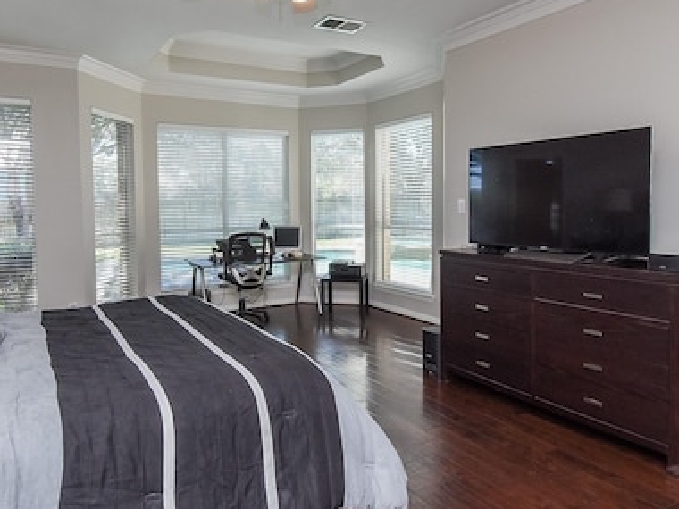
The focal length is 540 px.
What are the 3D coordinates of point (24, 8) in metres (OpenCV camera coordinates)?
(-2.13, -1.66, 3.36)

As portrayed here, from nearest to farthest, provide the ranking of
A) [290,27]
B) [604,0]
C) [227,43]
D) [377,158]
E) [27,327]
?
[27,327] → [604,0] → [290,27] → [227,43] → [377,158]

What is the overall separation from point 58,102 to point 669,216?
15.1 ft

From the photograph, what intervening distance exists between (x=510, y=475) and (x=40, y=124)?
14.3 ft

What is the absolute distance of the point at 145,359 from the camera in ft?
6.46

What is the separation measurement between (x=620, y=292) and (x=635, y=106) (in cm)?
114

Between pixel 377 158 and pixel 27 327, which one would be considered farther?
pixel 377 158

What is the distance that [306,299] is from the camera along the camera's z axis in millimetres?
6753

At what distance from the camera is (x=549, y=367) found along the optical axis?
3237 millimetres

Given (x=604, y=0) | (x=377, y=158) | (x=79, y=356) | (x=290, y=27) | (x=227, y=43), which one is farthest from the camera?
(x=377, y=158)

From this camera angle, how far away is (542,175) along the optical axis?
336 cm

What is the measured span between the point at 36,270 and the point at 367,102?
4.04m

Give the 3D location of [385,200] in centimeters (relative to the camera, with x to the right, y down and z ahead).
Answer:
(51, -64, 632)

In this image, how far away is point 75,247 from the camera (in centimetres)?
462

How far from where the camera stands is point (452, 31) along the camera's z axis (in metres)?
4.15

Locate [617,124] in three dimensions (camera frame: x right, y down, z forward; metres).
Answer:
(1.64, -0.78, 3.31)

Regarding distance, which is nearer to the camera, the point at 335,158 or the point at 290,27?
the point at 290,27

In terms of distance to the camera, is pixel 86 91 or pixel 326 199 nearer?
pixel 86 91

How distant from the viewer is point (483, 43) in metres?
4.03

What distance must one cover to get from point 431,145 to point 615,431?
3.44 metres

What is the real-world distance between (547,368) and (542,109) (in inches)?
66.7

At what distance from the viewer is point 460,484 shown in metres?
2.57

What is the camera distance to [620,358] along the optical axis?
2.88 m
